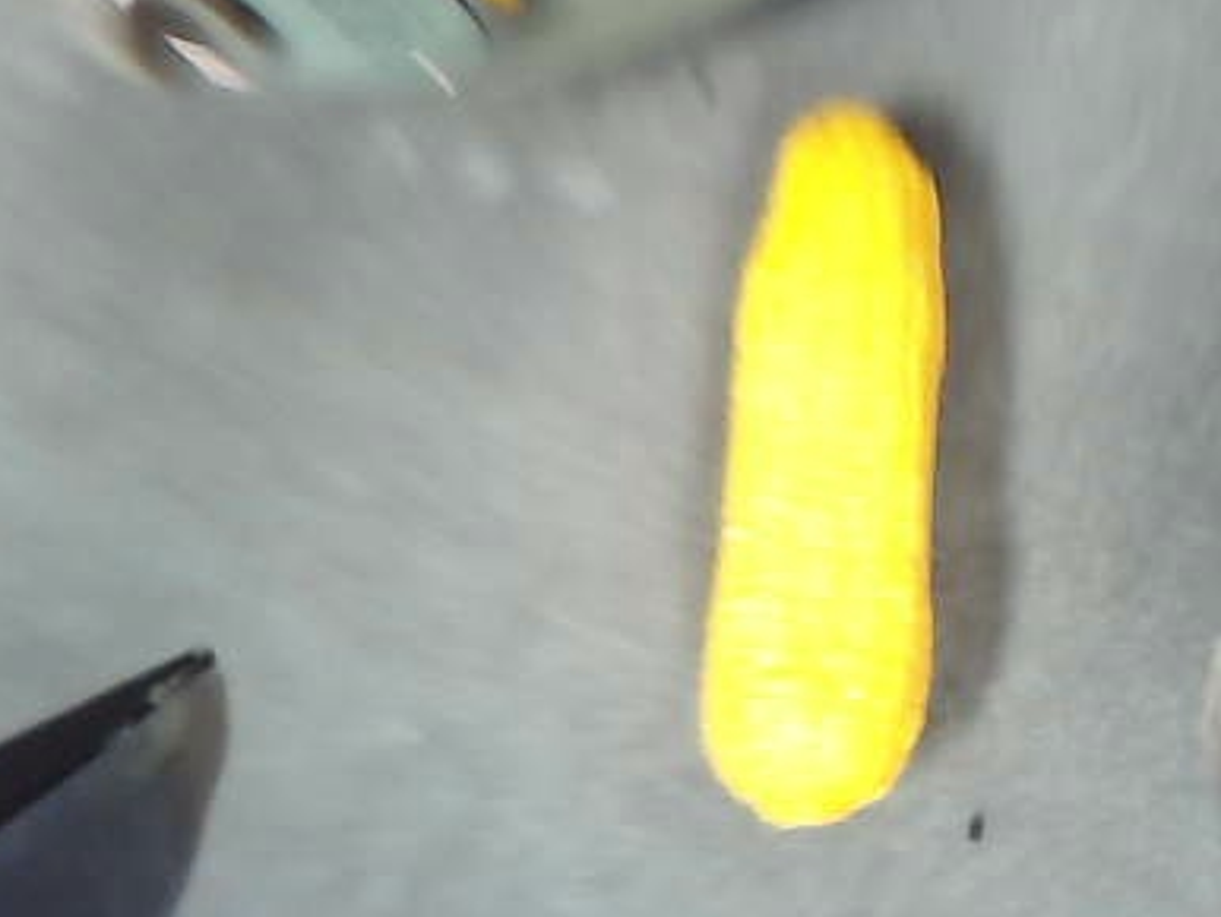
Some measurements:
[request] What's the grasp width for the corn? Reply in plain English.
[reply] Width-wise, the corn comes in at 4.0 cm.
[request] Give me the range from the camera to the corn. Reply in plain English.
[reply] The distance from the camera to the corn is 26.3 cm.
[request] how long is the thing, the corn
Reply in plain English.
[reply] The longest side of the corn is approximately 14.0 cm.
